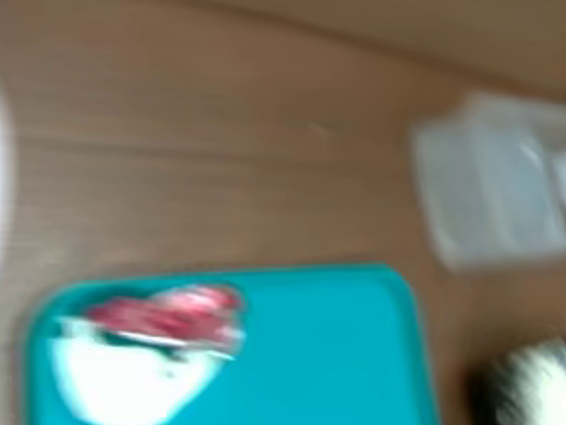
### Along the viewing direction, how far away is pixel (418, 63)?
About 84.7cm.

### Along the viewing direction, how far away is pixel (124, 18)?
About 58.1cm.

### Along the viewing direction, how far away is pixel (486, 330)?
About 79.6cm.

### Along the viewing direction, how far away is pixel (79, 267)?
About 50.3cm.

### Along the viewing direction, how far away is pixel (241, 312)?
About 58.1cm.

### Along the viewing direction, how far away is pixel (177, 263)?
About 55.6cm.

